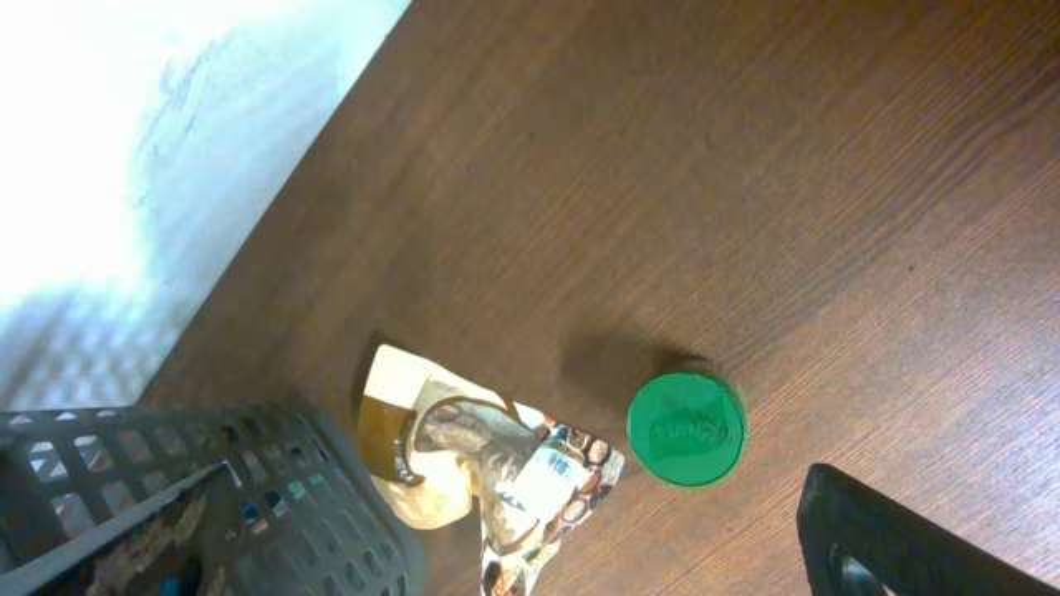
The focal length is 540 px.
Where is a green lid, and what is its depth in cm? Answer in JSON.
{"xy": [686, 422], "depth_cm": 30.5}
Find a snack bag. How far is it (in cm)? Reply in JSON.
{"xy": [454, 444], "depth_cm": 41.6}
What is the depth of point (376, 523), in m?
0.435
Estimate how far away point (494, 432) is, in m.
0.422
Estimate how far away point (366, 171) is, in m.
0.494
